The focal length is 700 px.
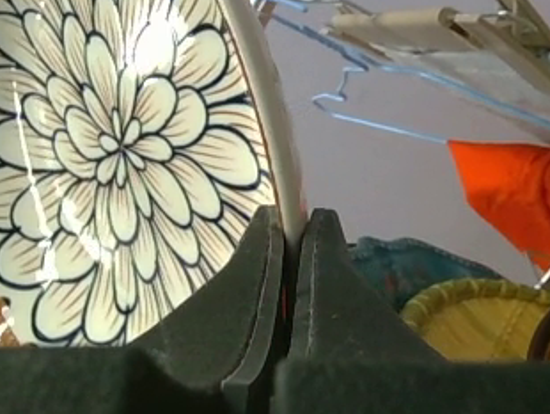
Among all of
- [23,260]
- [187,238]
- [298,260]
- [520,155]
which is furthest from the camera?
[520,155]

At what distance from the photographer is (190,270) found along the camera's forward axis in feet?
0.64

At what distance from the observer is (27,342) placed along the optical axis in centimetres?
24.9

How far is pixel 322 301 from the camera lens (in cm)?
9.2

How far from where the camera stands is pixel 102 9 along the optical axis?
193mm

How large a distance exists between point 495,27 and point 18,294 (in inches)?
8.09

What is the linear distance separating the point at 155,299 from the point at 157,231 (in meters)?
0.02

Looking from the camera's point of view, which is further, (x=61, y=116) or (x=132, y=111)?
(x=61, y=116)

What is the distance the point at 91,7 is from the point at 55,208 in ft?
0.25

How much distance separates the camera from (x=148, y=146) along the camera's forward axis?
19.7cm

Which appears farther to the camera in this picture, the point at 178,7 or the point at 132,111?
the point at 132,111

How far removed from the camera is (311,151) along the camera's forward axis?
0.71 m

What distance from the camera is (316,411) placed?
3.3 centimetres

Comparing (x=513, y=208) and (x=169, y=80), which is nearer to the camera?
(x=169, y=80)

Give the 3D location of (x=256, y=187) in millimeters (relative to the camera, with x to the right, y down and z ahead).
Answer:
(-4, -5, 168)

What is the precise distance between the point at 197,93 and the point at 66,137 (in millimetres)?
73

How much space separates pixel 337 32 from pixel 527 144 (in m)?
0.16

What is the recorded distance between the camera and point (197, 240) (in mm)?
191

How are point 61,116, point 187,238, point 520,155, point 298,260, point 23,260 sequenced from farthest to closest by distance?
point 520,155 > point 23,260 > point 61,116 > point 187,238 > point 298,260

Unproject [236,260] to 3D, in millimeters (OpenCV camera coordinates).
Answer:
(-6, 8, 110)

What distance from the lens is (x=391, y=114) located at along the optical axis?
26.62 inches

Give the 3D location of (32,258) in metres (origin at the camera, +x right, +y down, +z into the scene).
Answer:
(-0.083, 0.017, 0.251)

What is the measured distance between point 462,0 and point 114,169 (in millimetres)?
473
